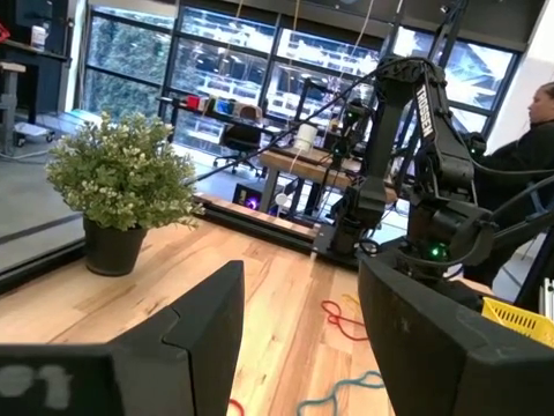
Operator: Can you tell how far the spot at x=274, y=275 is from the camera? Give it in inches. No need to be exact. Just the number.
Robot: 26
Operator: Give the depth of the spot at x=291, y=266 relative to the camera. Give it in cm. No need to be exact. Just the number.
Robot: 71
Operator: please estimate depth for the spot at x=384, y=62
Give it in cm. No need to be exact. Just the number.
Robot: 70
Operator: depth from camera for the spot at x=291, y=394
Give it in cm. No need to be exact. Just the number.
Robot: 39
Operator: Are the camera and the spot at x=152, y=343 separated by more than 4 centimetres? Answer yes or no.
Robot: yes
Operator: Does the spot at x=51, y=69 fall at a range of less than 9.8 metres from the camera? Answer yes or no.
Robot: yes
